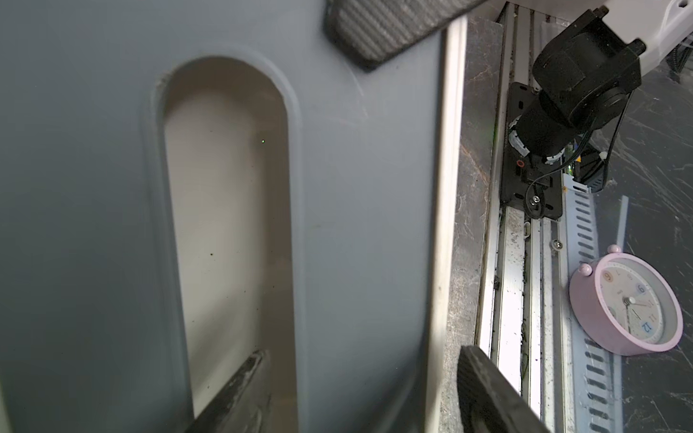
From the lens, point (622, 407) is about 28.4 centimetres away.
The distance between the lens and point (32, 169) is 7.2 centimetres.
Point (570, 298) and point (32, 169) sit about 39.7 centimetres from each other.
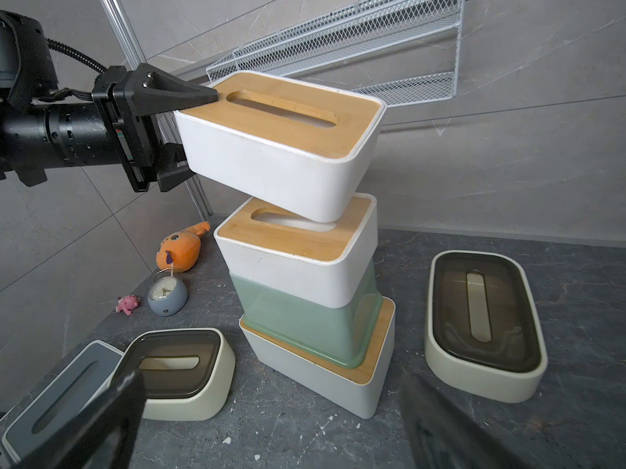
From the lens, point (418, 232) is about 65.1 centimetres away.
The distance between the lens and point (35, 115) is 20.0 centimetres.
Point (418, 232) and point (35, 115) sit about 66.8 centimetres from each other.
